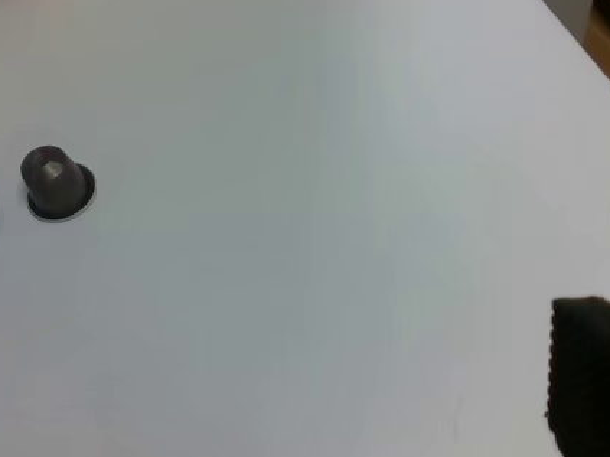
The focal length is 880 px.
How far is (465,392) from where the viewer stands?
1.325ft

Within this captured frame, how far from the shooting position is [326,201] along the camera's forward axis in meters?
0.472

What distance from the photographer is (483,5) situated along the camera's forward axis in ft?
1.813

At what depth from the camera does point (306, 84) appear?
52.3 centimetres

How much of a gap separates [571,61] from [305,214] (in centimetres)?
18.8

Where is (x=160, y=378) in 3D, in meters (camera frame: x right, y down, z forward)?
(-0.068, 0.071, 0.418)

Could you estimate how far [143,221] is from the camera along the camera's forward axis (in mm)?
472

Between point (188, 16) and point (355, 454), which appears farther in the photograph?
point (188, 16)

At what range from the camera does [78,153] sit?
1.653ft

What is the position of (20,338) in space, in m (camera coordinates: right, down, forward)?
(-0.140, 0.054, 0.435)

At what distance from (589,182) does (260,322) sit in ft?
0.618

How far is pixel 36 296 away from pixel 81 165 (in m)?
0.087

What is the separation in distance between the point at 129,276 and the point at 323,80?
16.9 centimetres

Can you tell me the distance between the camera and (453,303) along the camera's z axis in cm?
43.0

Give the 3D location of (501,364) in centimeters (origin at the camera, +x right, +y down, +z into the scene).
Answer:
(9.0, 6.2, 41.1)

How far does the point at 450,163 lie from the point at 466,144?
0.054 feet

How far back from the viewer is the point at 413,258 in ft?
1.465

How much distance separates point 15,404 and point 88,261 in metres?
0.082

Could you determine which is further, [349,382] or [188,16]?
[188,16]

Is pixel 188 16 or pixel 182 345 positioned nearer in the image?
pixel 182 345

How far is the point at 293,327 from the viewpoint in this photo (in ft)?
1.405
